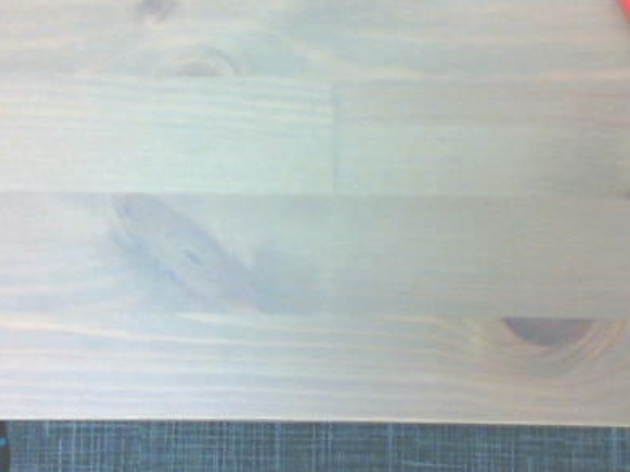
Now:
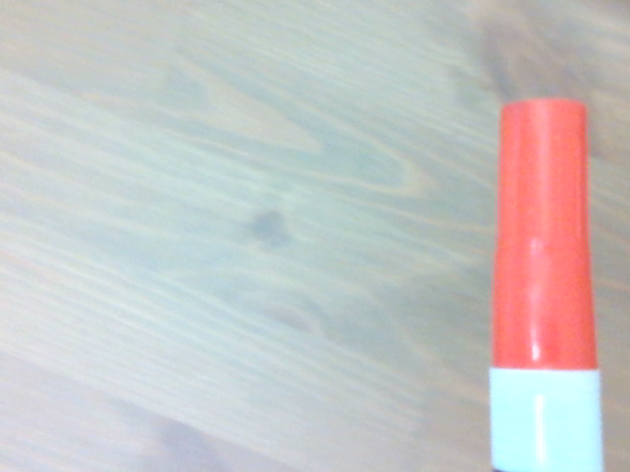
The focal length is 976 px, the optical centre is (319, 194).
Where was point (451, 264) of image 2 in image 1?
out of view
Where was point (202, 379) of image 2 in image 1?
[144, 147]
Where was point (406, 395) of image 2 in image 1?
[318, 96]
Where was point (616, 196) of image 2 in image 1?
out of view
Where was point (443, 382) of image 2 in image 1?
[345, 74]
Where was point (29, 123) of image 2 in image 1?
out of view
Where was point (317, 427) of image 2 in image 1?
[255, 151]
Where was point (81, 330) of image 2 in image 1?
[27, 144]
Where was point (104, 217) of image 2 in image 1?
[14, 42]
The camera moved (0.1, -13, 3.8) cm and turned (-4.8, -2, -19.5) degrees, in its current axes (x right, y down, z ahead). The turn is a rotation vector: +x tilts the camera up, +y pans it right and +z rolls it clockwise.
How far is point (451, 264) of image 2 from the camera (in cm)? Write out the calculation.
In image 1: out of view, so can't triangulate
Depth by eye ≈ 32.5 cm
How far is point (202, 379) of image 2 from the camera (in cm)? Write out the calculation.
In image 1: (144, 147)
Lens distortion: small
Corrected for the turn = (144, 147) rotated by (4.8, 2, 19.5) degrees = (216, 16)
Disparity in y = 16 - 379 = -363 px
Pixels from centre = 16 - 194 = -178 px
Depth = (focal length * move down - pixels from centre * move ahead) / disparity = (976 * (-13) - (-178) * 3.8) / (-363) = (-12688 - (-676.4)) / (-363) = -12011.6 / (-363) = 33.1 cm
